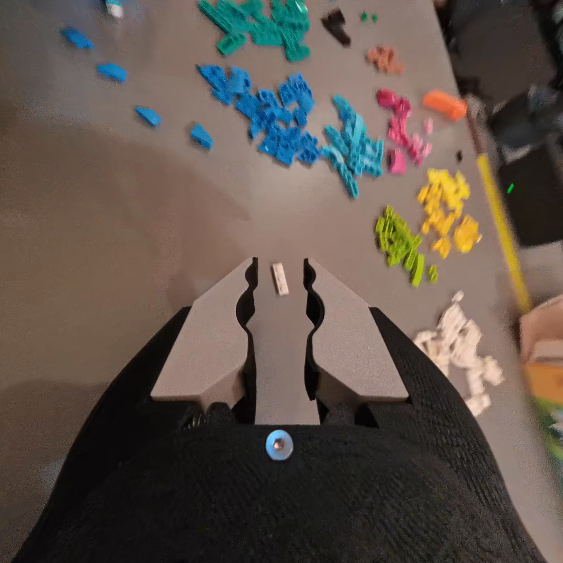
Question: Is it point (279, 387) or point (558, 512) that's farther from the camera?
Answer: point (558, 512)

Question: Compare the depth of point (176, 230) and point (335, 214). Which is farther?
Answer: point (335, 214)

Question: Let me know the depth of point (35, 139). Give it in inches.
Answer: 5.6

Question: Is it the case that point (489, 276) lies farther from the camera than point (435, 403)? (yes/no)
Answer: Yes.

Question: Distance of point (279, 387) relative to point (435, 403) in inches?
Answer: 4.9

